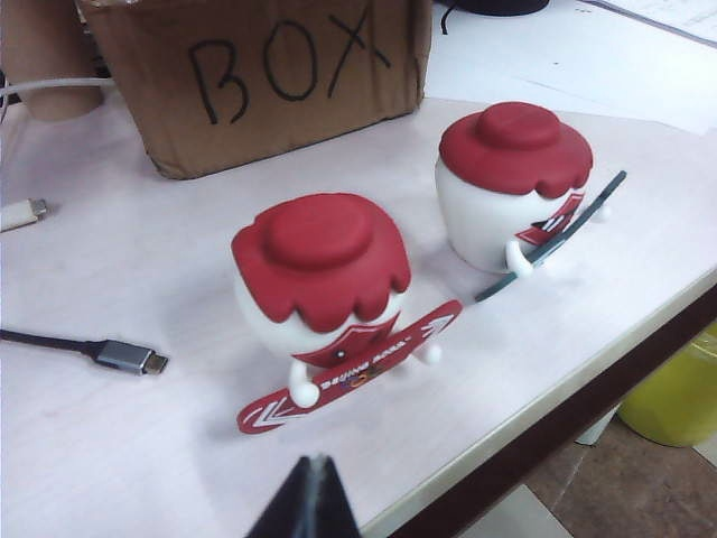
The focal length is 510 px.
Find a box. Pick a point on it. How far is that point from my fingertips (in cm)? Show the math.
Where the fingertips would meet: pixel (318, 474), depth ≈ 9.5 cm
Box: pixel (230, 83), depth ≈ 29.0 cm
Ahead = object depth - fingertip depth = 29.0 - 9.5 = 19.5 cm
Right of the fingertips ≈ -6.9 cm
Down from the fingertips ≈ -14.4 cm
Straight-line distance = √(ahead² + right² + down²) = √(19.5² + (-6.9)² + (-14.4)²) = 25.2 cm
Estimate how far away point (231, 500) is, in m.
0.183
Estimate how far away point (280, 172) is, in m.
0.325
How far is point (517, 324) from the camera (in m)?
0.233
